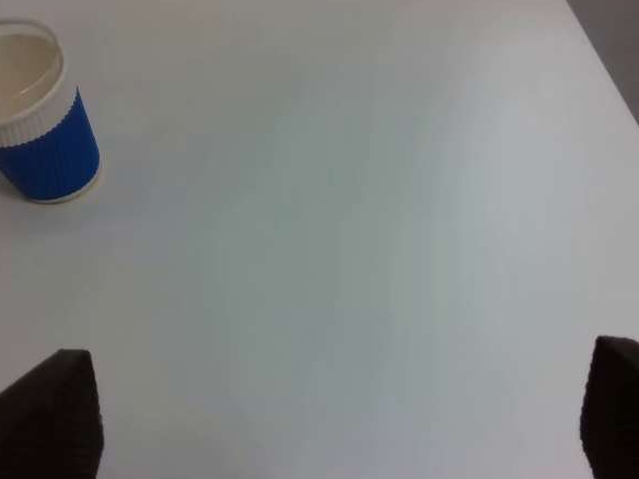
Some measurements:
The camera sees the blue cup @ (x=31, y=107) at a depth of 37.3 cm.
Judging by eye, the spot at pixel (x=176, y=126) is 49.2 cm from the camera.
The Euclidean distance from the spot at pixel (x=305, y=209) to the spot at pixel (x=73, y=360) measures 33.3 cm.
The spot at pixel (x=463, y=365) sits 36.6 cm from the camera.
Measured from the camera, the spot at pixel (x=150, y=96) is 51.3 cm away.
The distance from the spot at pixel (x=391, y=298) to the blue cup @ (x=31, y=107) is 23.2 cm.
The spot at pixel (x=340, y=42) sits 54.2 cm from the camera.
The estimated distance from the spot at pixel (x=176, y=126) to the spot at pixel (x=150, y=96) is 4.1 cm.
